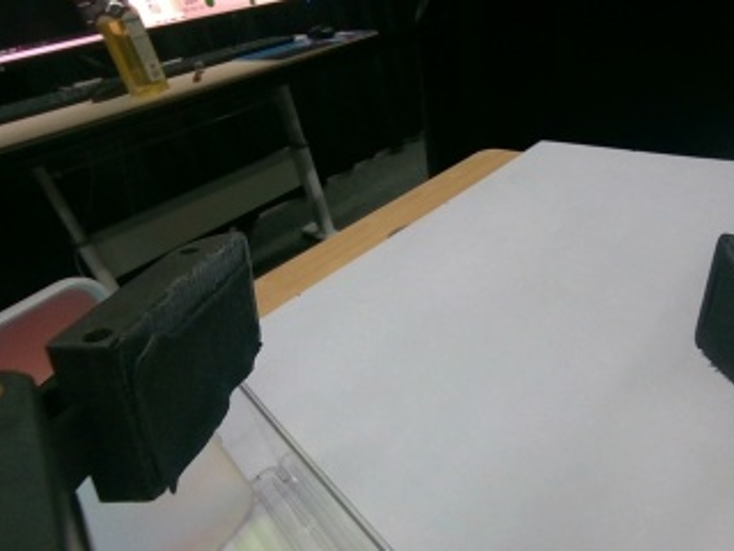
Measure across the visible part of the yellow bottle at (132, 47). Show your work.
Actual size: about 7.7 cm
Edges: (114, 56), (147, 41)
Size in the image = sqrt((147 - 114)^2 + (56 - 41)^2) = 36 px
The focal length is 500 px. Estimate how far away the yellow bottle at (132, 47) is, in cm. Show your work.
Distance = focal length * actual size / size in the image = 500 * 7.7 / 36 = 106.9 cm
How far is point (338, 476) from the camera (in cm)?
27.7
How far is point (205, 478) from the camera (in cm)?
24.0
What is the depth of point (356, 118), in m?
2.408
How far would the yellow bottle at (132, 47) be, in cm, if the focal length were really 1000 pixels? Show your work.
Distance = focal length * actual size / size in the image = 1000 * 7.7 / 36 = 213.9 cm
